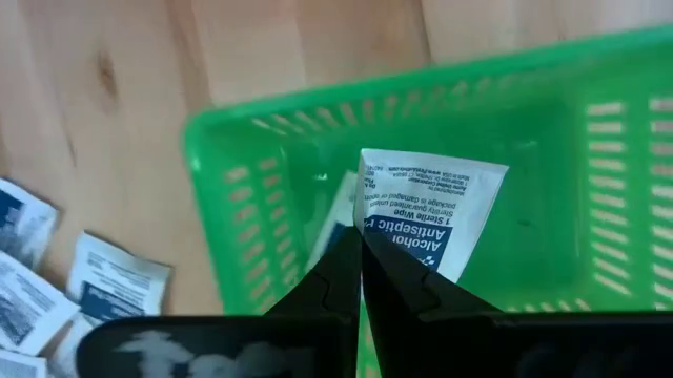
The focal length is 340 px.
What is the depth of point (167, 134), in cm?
15.9
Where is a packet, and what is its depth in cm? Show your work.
Location: (118, 279)
Opposite edges: (70, 271), (160, 307)
Apparent span = sqrt((160 - 70)^2 + (307 - 271)^2) = 97 px
True span ≈ 5.1 cm
Depth = focal length * true span / apparent span = 340 * 5.1 / 97 = 17.9 cm
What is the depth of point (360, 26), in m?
0.143
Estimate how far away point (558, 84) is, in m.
0.127
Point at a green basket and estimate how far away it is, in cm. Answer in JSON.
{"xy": [557, 110], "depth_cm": 13.9}
